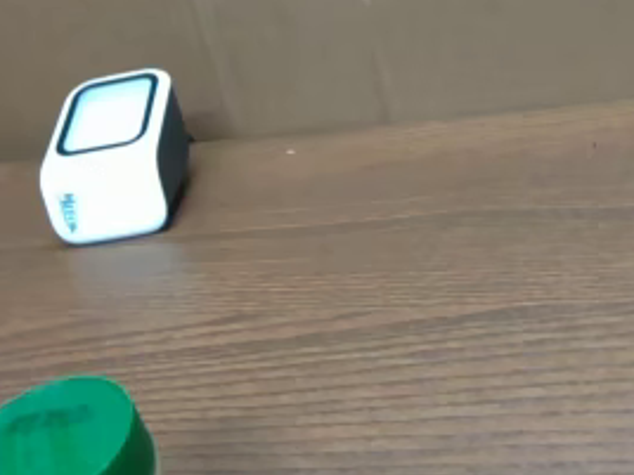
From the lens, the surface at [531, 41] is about 59 centimetres away.
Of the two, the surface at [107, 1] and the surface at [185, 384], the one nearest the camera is the surface at [185, 384].
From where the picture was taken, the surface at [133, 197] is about 56 centimetres away.
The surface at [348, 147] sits 64 centimetres from the camera.
